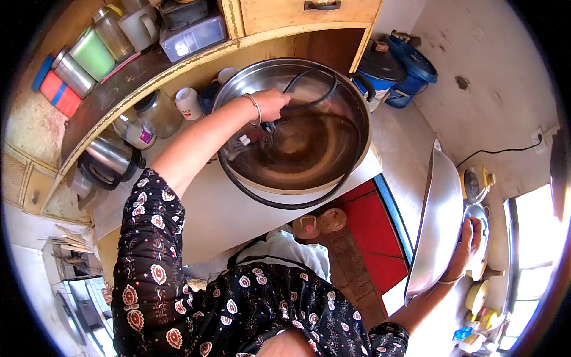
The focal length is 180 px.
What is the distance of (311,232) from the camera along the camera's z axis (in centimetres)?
101.0

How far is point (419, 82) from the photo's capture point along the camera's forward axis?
0.580 m

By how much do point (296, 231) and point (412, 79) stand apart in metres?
1.036

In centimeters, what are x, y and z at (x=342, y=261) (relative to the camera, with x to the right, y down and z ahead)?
(46.0, 67.4, 131.9)

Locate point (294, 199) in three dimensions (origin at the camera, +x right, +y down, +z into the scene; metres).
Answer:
(0.014, 0.034, 0.282)

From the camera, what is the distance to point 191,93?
0.479m

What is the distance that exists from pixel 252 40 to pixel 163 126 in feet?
1.609

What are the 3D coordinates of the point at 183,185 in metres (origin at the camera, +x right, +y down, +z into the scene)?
(-0.147, 0.011, 0.237)

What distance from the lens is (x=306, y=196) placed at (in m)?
0.285

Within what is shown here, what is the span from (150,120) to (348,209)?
49.45 inches

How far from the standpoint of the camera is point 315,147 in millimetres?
449

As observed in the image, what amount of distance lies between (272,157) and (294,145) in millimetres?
61

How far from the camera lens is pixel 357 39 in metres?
0.330

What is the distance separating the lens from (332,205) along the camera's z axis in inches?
49.93

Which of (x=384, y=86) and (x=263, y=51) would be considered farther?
(x=384, y=86)

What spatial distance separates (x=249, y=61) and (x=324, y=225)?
97.2cm

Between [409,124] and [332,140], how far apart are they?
0.705 meters

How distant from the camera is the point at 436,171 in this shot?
206 mm

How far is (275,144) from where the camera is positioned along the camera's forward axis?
451 millimetres
